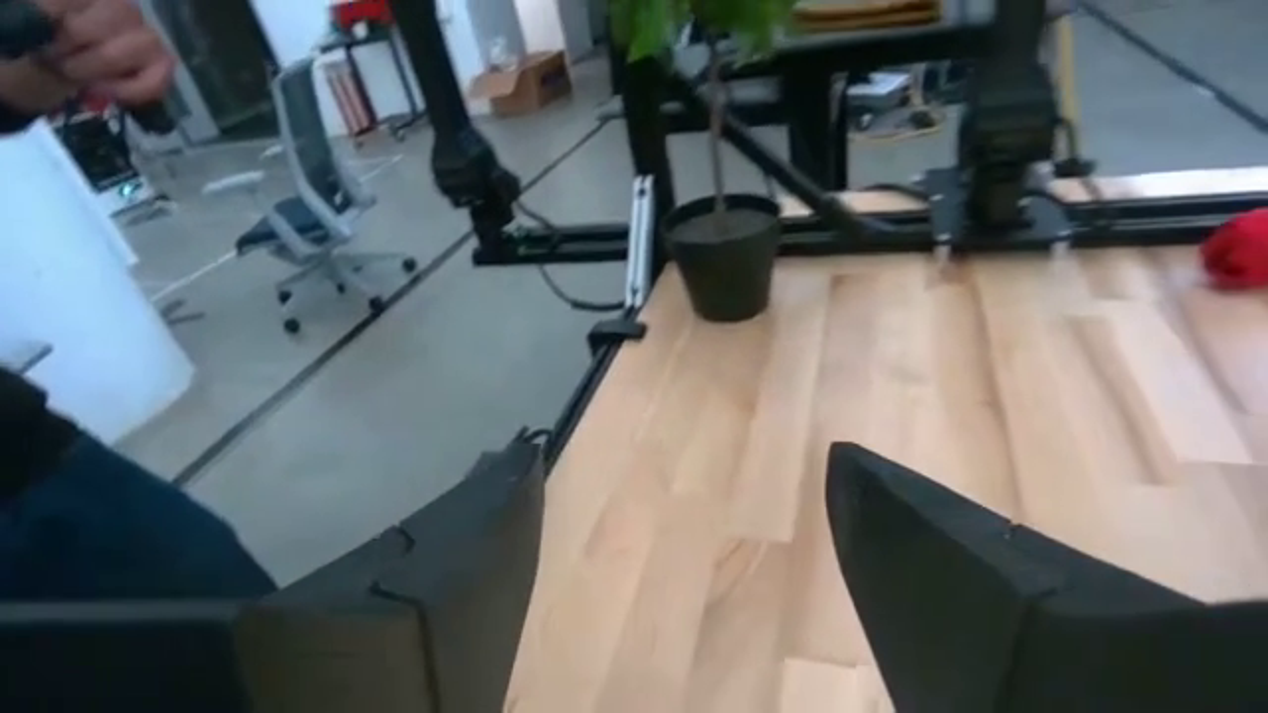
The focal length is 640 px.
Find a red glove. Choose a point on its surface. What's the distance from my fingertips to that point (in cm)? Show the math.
Where the fingertips would meet: at (690, 470), depth ~ 10.9 cm
Red glove: at (1235, 248), depth ~ 53.1 cm
Ahead = object depth - fingertip depth = 53.1 - 10.9 = 42.2 cm
Right of the fingertips ~ 49.7 cm
Down from the fingertips ~ -11.2 cm
Straight-line distance = sqrt(ahead**2 + right**2 + down**2) = sqrt(42.2**2 + 49.7**2 + (-11.2)**2) = 66.2 cm
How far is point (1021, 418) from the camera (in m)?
0.469
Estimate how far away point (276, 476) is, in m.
2.015
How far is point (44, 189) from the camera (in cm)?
214.4
